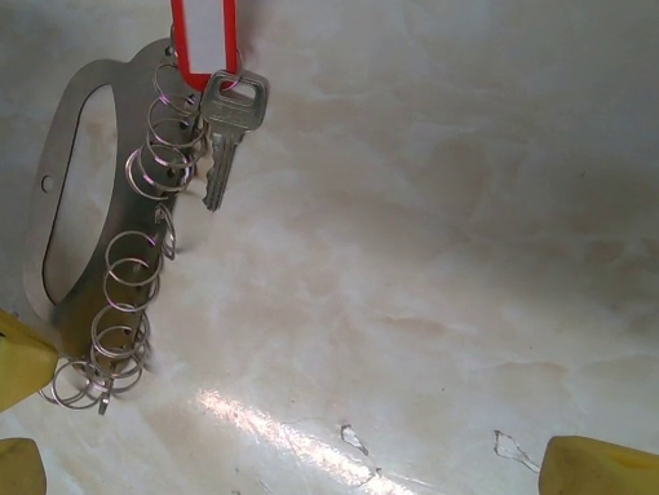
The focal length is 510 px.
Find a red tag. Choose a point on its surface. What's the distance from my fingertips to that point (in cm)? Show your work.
Where the fingertips would meet: at (293, 462), depth: about 9.3 cm
Red tag: at (202, 17), depth: about 17.6 cm
Forward = object depth - fingertip depth = 17.6 - 9.3 = 8.3 cm
Right of the fingertips: about -3.1 cm
Down from the fingertips: about -12.3 cm
Distance = sqrt(forward^2 + right^2 + down^2) = sqrt(8.3^2 + (-3.1)^2 + (-12.3)^2) = 15.2 cm
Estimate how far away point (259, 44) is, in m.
0.194
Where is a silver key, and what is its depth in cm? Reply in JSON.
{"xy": [226, 124], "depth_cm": 19.6}
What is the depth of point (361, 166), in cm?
17.8
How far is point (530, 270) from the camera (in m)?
0.157
